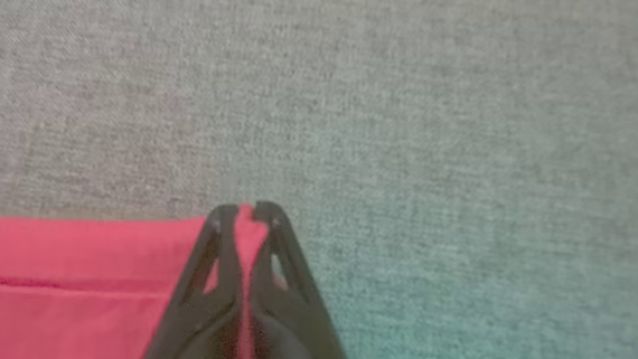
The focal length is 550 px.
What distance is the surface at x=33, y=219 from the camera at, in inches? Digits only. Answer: 4.3
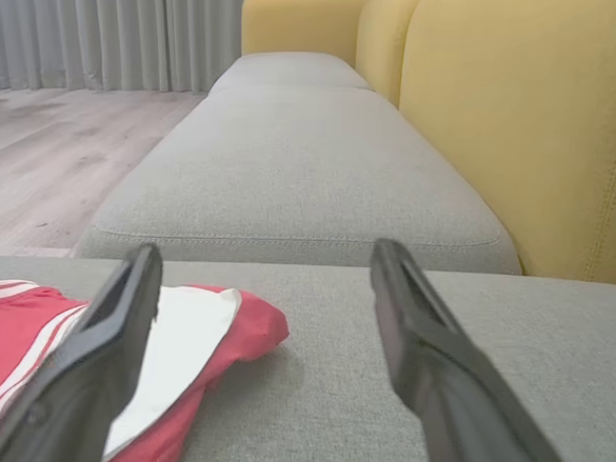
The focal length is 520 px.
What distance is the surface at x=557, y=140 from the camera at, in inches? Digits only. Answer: 24.4
